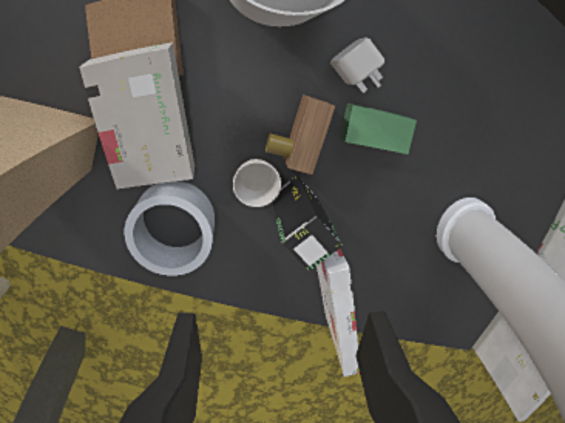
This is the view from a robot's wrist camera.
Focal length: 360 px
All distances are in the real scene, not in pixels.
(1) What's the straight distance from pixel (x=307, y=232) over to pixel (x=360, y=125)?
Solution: 14 centimetres
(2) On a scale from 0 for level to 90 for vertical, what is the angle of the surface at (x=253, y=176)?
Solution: 0 deg
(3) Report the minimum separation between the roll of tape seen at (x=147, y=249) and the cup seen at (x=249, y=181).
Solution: 4 centimetres
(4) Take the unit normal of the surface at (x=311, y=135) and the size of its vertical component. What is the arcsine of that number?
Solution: 90 deg
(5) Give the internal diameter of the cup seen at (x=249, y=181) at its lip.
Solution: 5 centimetres
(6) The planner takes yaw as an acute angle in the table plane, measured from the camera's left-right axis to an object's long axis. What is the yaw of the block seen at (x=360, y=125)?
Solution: 9 deg
